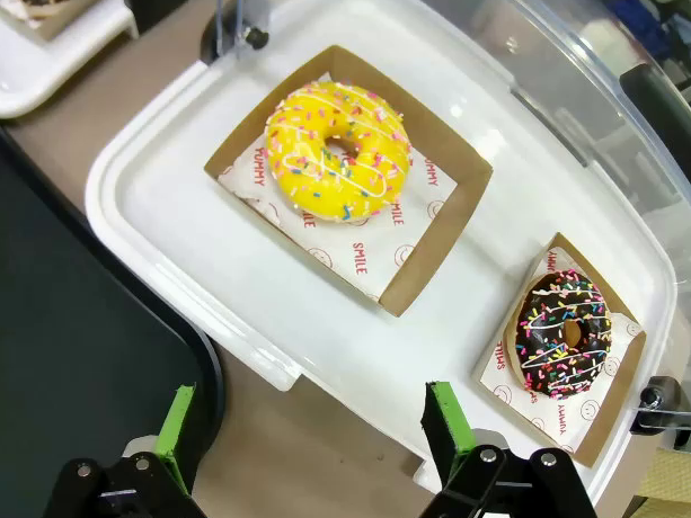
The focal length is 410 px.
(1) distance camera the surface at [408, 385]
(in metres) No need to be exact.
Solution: It's about 0.25m away.
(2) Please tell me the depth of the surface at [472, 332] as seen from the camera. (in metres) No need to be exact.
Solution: It's about 0.28m away.
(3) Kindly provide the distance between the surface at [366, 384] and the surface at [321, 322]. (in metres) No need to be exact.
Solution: roughly 0.05m
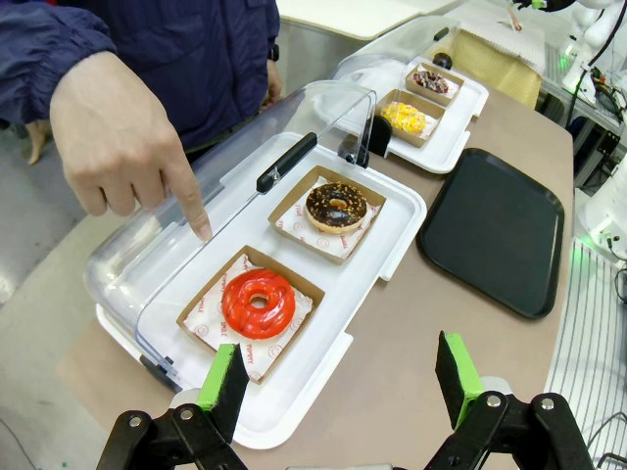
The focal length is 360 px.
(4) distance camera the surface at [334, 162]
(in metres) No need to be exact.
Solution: It's about 0.60m away.
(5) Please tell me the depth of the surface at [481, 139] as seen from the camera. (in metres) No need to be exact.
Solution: It's about 0.74m away.
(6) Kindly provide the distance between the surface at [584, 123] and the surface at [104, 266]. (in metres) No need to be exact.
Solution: roughly 2.40m
